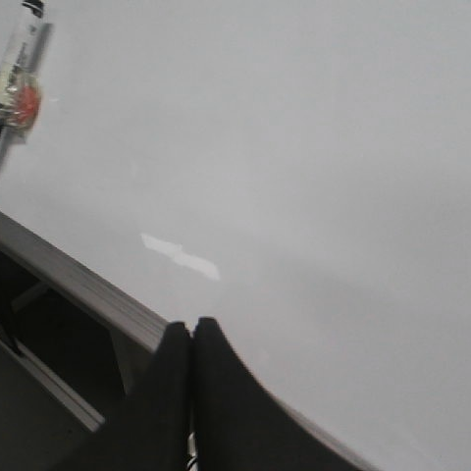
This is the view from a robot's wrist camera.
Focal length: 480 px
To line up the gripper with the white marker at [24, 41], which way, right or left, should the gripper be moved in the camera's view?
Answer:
Left.
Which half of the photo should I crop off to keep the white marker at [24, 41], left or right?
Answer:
Right.
